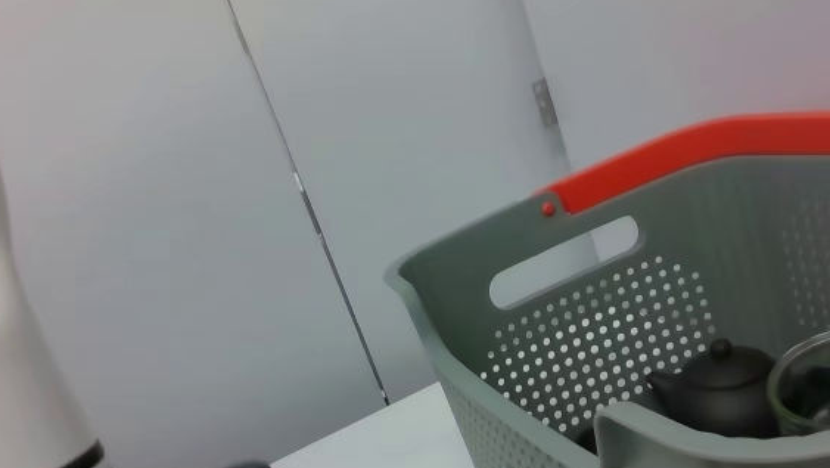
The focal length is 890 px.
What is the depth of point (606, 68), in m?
0.76
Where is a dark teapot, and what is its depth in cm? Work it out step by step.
Position in the image: (717, 396)
Endpoints: (653, 389), (765, 389)
Size in pixels = 765 - 653 = 112 px
Physical size ≈ 7.2 cm
Depth = focal length · physical size / size in pixels = 890 · 7.2 / 112 = 57.2 cm
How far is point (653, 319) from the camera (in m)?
0.62
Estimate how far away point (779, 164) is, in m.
0.55
